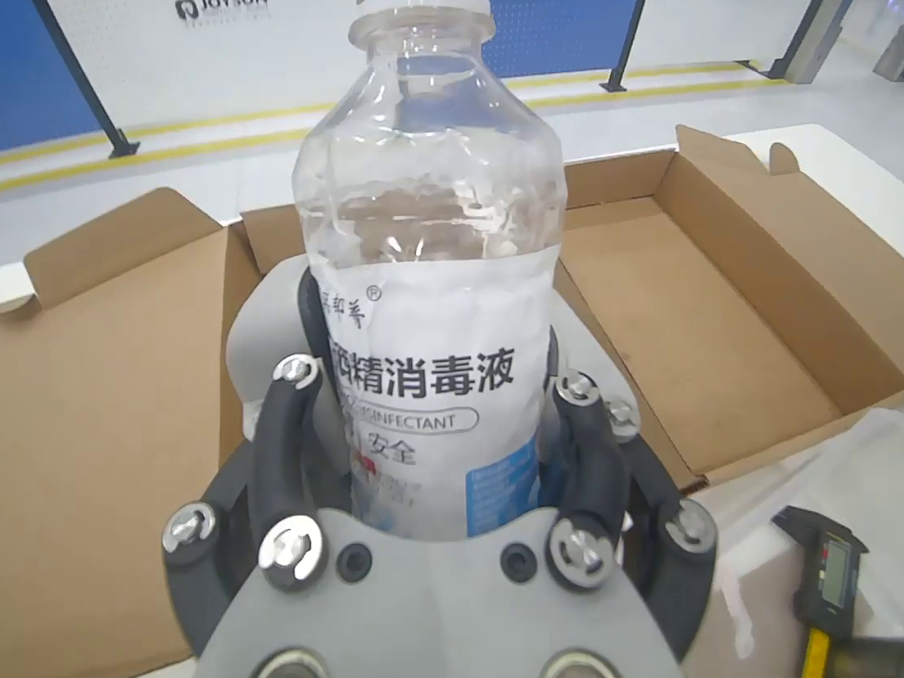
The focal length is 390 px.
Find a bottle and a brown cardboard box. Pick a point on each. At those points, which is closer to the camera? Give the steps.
Bottle: pixel (431, 192), depth ~ 8.0 cm
Brown cardboard box: pixel (755, 318), depth ~ 37.5 cm
Compare the depths: 8.0 < 37.5
Answer: bottle
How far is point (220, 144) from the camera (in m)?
2.026
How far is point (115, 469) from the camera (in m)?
0.238
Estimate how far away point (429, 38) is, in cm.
8.8
